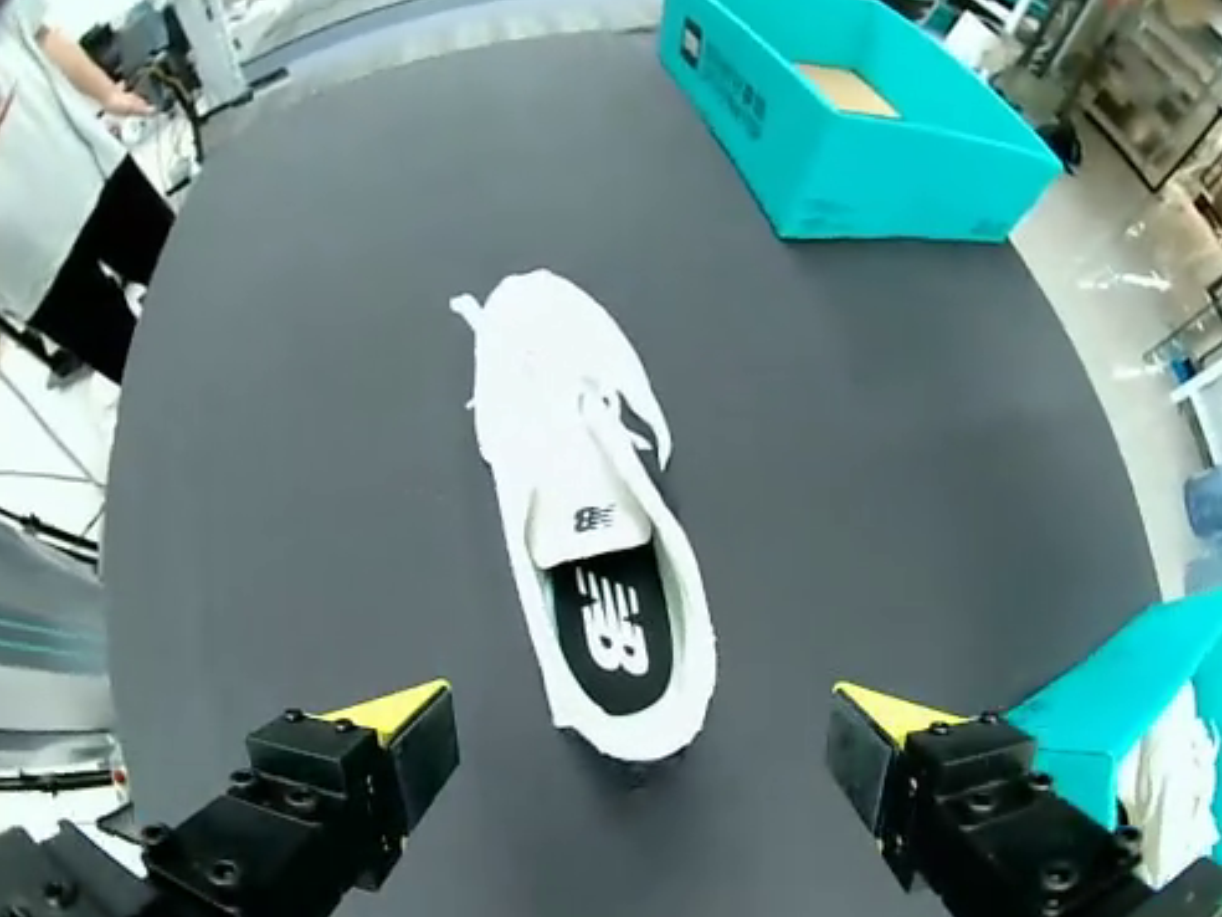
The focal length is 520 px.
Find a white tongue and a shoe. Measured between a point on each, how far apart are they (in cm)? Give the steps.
White tongue: at (587, 513), depth: about 23.3 cm
Shoe: at (570, 423), depth: about 24.7 cm
Gap across the image: about 4.4 cm
Depth gap = 24.7 - 23.3 = 1.4 cm
Distance = sqrt(gap across the image^2 + depth gap^2) = sqrt(4.4^2 + 1.4^2) = 4.6 cm
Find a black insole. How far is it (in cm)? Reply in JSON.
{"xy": [614, 622], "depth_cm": 26.3}
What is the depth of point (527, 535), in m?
0.23
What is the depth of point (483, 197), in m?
0.39
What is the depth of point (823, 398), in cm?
35.4
